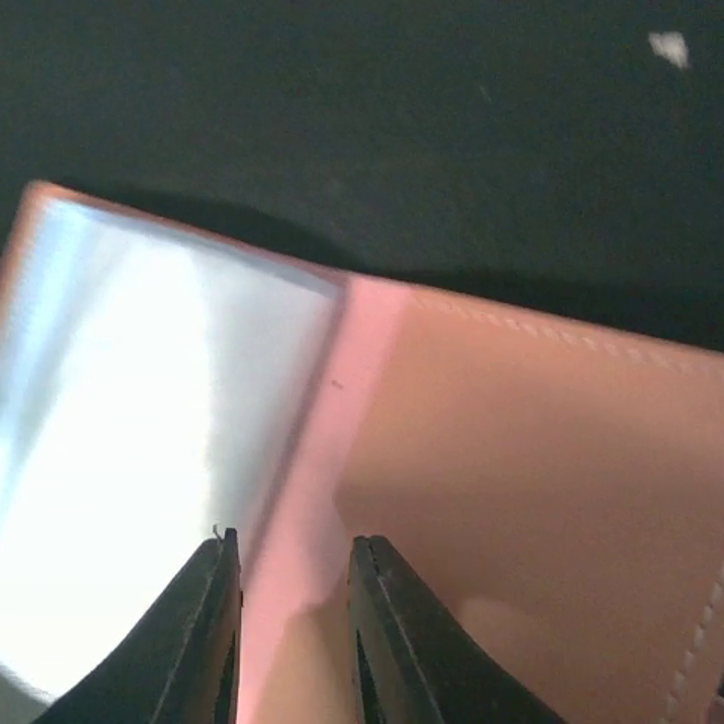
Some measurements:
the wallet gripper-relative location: right 0.039 m, up 0.020 m, back 0.000 m
